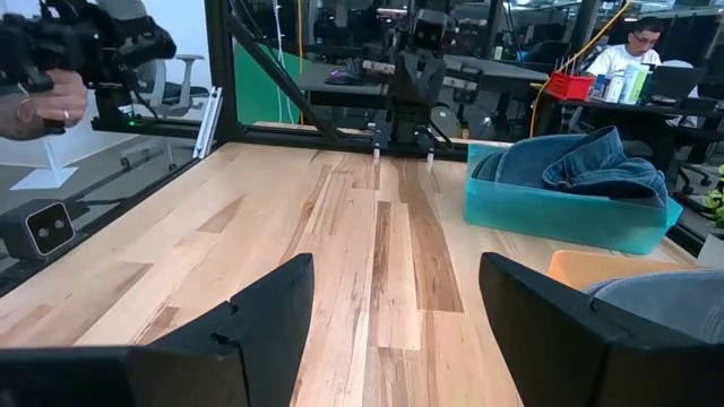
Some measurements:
Tell me whether the grey-blue hat at (668,296) sits left of the fingers. Reply YES or NO. NO.
by how far is the grey-blue hat at (668,296) above or below the gripper axis in the wrist cam image
Give it in millimetres. 117 mm down.
How far does the hand need to go straight ahead to be even with the grey-blue hat at (668,296)? Give it in millimetres. About 154 mm.
